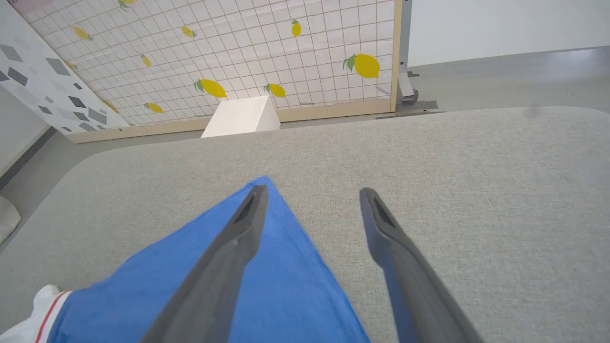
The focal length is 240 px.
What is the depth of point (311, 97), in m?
0.913
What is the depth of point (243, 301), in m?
0.240
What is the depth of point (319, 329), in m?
0.210
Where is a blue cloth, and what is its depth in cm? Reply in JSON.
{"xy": [293, 307], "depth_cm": 22.6}
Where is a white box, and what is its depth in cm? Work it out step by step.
Position in the image: (242, 116)
Opposite edges: (210, 119), (275, 112)
Apparent size = sqrt((275 - 210)^2 + (119 - 112)^2) = 65 px
Actual size: about 25.5 cm
Depth = focal length * actual size / apparent size = 240 * 25.5 / 65 = 94.2 cm
